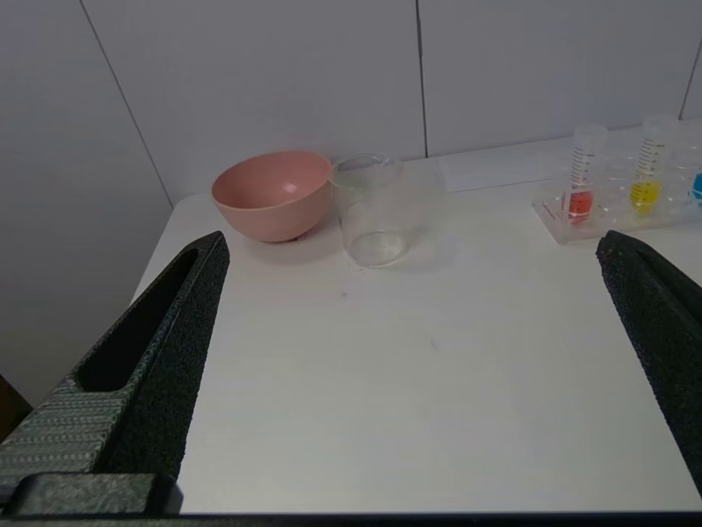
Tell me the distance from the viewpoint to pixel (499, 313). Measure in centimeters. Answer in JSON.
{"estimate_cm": 44.0}
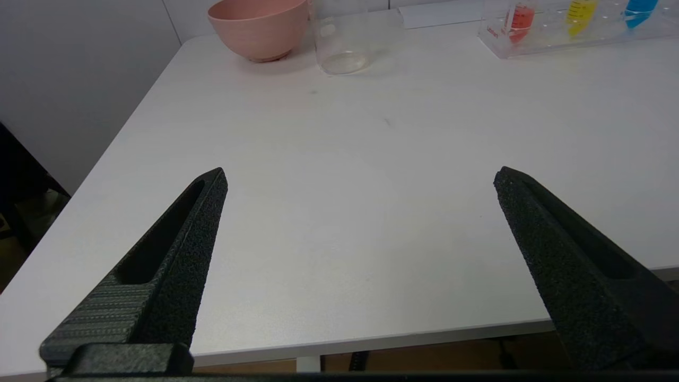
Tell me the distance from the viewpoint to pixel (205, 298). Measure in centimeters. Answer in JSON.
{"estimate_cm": 24.3}
